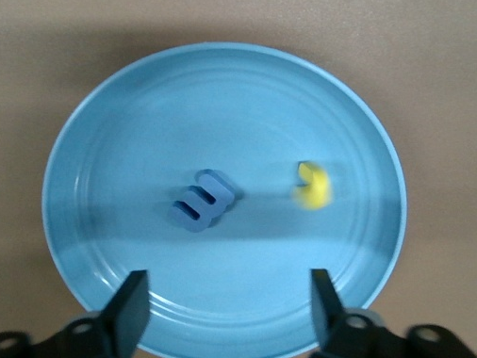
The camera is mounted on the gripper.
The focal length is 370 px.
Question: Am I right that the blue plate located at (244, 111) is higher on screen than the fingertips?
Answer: Yes.

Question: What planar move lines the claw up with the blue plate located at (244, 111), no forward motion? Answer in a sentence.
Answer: I'd say 0.6 centimetres to the right and 7.5 centimetres up.

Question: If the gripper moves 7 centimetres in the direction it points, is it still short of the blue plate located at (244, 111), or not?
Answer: No

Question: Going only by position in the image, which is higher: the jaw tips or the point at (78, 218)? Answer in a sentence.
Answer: The point at (78, 218) is higher in the image.

